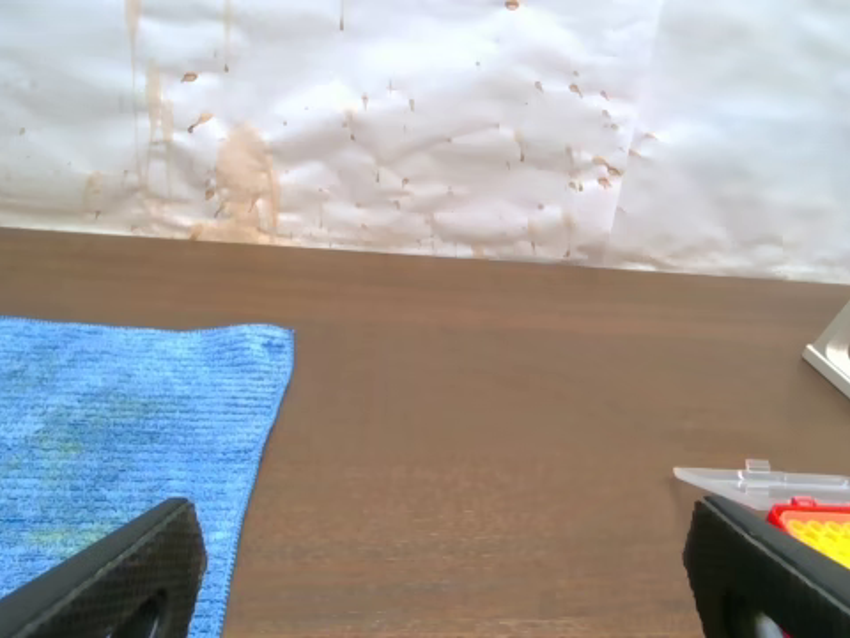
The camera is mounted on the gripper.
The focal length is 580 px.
Relative to where the hand is now, is the cloth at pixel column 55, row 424 left or right? Format: JSON -> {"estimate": "left"}
How far ahead of your fingertips is the cloth, counting only the way the gripper faces? Use cm. Format: JSON -> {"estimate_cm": 19.1}
